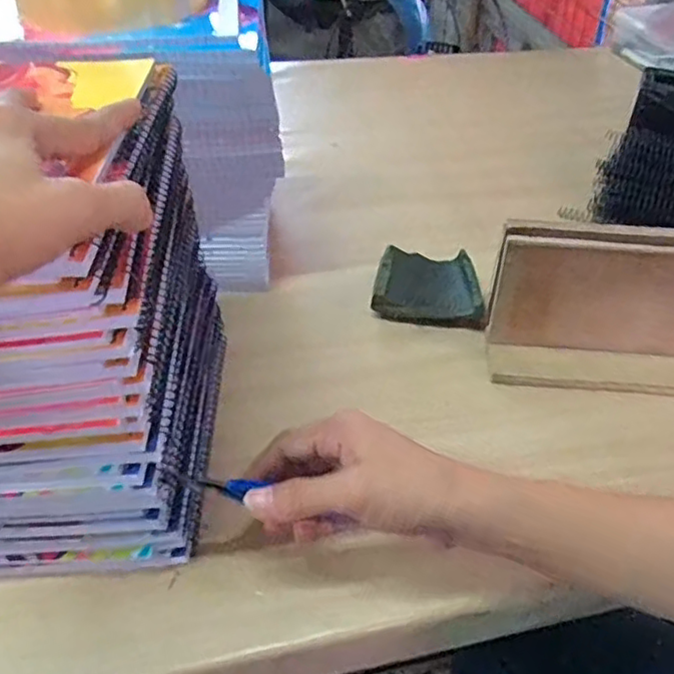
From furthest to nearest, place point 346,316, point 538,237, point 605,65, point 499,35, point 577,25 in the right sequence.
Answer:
1. point 499,35
2. point 577,25
3. point 605,65
4. point 346,316
5. point 538,237

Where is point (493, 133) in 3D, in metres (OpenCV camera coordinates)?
(0.204, -0.265, 0.788)

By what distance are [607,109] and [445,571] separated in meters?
0.76

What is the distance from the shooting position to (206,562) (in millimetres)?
387

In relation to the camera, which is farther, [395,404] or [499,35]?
[499,35]

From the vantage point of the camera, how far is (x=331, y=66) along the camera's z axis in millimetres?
932

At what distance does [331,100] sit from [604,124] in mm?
381

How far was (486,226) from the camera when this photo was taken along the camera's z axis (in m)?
0.66

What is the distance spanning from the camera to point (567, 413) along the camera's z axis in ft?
1.52

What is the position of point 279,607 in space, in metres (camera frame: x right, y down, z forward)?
(-0.032, 0.153, 0.371)

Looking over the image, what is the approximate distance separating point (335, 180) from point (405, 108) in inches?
8.32

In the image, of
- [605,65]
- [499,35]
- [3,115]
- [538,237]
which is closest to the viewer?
[3,115]

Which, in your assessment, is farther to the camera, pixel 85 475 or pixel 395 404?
pixel 395 404

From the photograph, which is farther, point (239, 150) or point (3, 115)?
point (239, 150)

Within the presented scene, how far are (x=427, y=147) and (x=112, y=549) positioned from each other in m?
0.58

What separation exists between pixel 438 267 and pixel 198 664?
351 millimetres

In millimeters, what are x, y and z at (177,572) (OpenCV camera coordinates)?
(-92, 137, 384)

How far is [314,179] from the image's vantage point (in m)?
0.70

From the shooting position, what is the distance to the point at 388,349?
515 mm

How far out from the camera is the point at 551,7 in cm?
171.9

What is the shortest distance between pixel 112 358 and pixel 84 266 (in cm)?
4.7

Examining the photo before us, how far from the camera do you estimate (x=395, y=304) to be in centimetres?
51.9

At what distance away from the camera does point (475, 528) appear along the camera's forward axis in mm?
316
